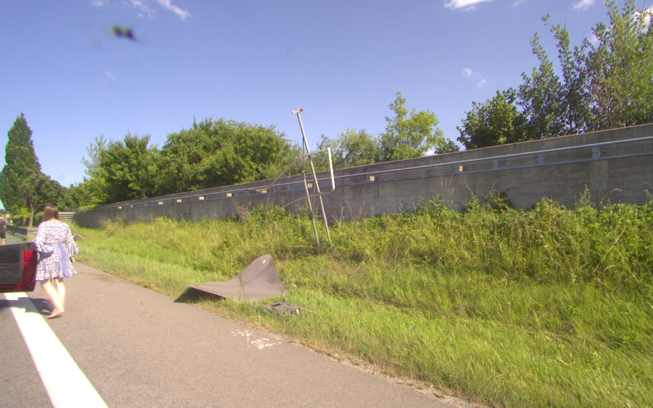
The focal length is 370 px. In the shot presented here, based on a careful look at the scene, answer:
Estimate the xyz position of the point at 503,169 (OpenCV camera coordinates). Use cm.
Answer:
(367, -69, 770)

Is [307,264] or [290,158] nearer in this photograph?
[307,264]

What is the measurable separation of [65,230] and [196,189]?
43.0 feet

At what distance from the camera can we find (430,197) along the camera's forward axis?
8.96 meters

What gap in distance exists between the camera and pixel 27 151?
160 feet

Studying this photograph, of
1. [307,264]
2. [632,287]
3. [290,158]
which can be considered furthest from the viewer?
[290,158]

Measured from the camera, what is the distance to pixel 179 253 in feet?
44.6

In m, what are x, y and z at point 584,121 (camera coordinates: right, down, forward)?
(5.72, -1.76, 8.28)

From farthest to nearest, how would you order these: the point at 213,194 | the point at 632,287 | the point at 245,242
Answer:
1. the point at 213,194
2. the point at 245,242
3. the point at 632,287

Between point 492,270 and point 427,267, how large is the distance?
122 centimetres

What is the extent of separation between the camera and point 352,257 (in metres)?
8.78

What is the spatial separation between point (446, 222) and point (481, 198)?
109 cm

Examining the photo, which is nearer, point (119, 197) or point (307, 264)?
point (307, 264)

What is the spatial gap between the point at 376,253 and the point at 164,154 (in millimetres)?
16131

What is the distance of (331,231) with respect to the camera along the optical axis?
33.0 feet

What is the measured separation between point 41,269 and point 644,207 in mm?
9546

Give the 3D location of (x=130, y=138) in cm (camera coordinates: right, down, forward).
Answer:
(-1444, -465, 2699)

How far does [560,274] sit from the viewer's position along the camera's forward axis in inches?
230

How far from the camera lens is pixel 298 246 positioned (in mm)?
10185

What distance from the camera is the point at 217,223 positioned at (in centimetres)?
1501

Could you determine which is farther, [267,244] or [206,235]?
[206,235]

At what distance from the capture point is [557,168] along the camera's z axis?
7077mm

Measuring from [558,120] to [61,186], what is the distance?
161 ft
